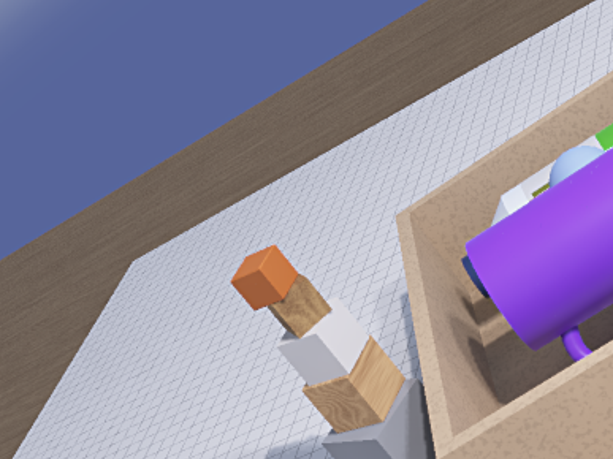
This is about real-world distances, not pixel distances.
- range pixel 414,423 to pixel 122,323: 648 millimetres
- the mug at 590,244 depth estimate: 682 millimetres
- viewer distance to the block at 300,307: 723 millimetres
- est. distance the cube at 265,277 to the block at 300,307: 28 millimetres
